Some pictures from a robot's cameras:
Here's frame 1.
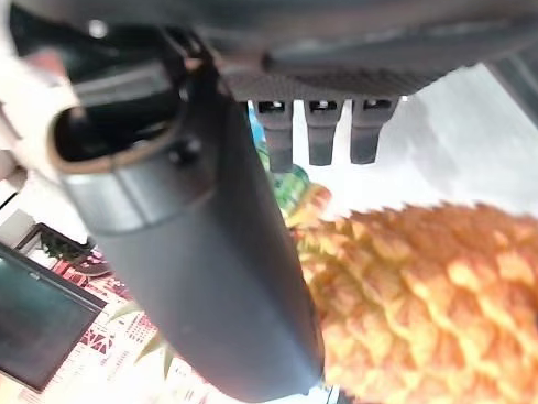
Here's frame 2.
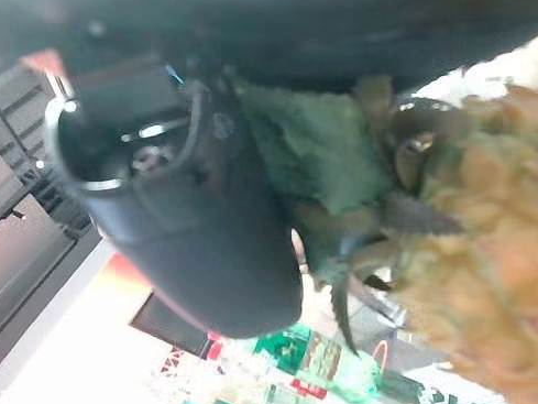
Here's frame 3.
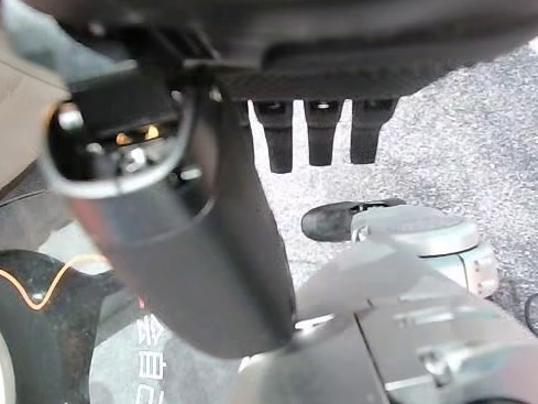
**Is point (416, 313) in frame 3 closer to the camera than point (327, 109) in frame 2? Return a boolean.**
False

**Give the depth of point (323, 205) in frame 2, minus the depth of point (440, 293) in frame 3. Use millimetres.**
-23

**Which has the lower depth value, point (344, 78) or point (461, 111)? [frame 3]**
point (344, 78)

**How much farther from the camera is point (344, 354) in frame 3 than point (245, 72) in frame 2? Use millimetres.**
34

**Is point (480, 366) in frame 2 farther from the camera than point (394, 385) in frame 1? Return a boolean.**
False

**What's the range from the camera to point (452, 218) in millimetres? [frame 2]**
66

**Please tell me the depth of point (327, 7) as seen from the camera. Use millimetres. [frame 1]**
49

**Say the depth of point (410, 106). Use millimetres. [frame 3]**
542

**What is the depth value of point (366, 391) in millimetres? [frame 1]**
116

